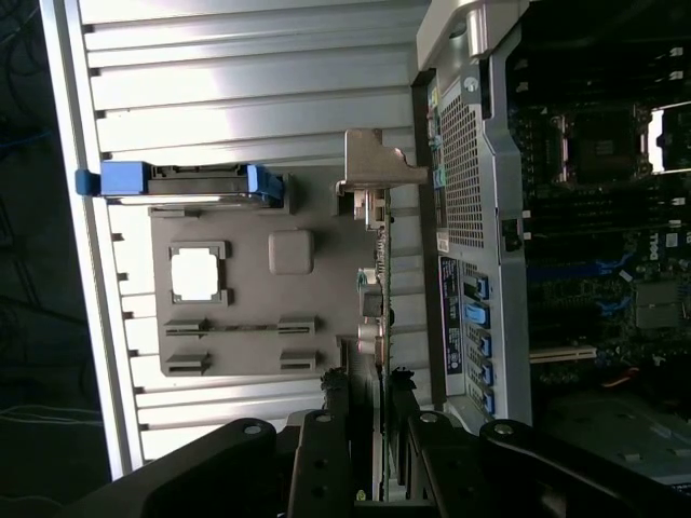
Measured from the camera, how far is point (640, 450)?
320 mm

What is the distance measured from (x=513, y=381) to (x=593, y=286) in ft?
0.688

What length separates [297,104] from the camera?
0.412 meters

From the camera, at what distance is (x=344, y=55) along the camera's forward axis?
40.7 centimetres

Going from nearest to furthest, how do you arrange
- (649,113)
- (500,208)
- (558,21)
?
1. (500,208)
2. (558,21)
3. (649,113)

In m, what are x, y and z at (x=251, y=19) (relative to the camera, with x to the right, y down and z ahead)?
(-0.089, -0.234, 0.403)

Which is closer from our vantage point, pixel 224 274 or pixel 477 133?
pixel 477 133

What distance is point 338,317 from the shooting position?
0.429 meters

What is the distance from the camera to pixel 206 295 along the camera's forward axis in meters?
0.410

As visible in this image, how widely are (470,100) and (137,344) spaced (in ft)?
1.263

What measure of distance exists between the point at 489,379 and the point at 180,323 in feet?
0.930

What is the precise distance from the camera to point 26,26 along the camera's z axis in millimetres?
1199

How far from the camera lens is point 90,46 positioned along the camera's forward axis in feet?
1.332

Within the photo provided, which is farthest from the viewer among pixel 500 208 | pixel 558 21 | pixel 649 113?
pixel 649 113

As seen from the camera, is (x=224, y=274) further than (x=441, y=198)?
Yes

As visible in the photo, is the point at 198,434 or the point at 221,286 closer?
the point at 221,286

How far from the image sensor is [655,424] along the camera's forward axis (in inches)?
13.83

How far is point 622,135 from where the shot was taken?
0.400 metres

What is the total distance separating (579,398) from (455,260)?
7.07 inches

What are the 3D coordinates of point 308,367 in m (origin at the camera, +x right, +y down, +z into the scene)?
(-0.035, 0.100, 0.412)

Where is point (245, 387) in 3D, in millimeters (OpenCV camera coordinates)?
(-102, 128, 440)

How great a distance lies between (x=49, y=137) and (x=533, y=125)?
1339 millimetres

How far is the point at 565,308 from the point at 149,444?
45.1 cm
